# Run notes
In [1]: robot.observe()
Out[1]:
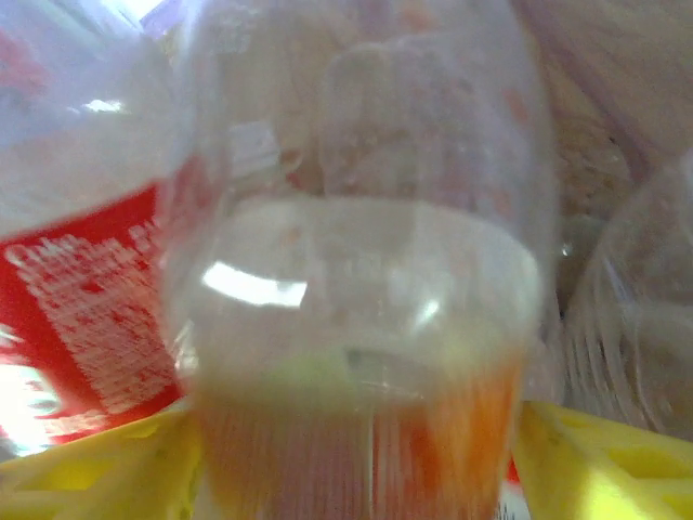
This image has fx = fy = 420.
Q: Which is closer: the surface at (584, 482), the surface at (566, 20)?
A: surface at (584, 482)
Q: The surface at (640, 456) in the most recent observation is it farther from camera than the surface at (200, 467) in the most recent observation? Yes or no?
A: no
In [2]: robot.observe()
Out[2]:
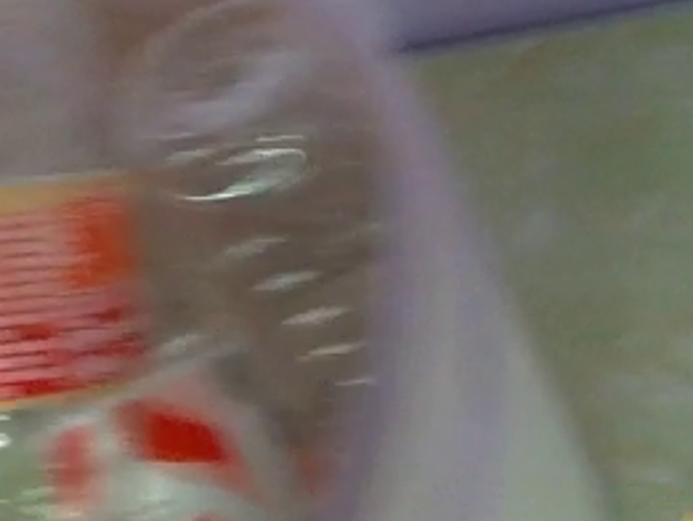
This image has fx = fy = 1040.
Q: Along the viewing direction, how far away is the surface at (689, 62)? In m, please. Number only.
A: 0.530
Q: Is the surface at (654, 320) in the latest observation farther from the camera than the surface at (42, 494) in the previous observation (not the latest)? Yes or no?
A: yes
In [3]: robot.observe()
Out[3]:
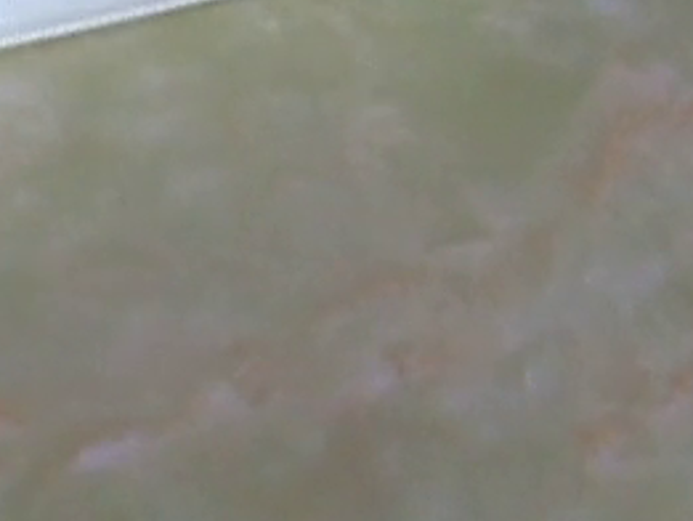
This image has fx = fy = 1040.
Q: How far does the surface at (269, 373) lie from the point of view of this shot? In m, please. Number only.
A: 0.205
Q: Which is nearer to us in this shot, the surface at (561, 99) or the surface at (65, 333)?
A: surface at (65, 333)
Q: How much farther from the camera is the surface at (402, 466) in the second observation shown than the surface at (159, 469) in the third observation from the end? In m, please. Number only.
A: 0.116
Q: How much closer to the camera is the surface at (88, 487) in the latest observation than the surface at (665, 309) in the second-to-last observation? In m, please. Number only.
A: 0.298
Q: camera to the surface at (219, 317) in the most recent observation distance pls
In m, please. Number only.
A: 0.210
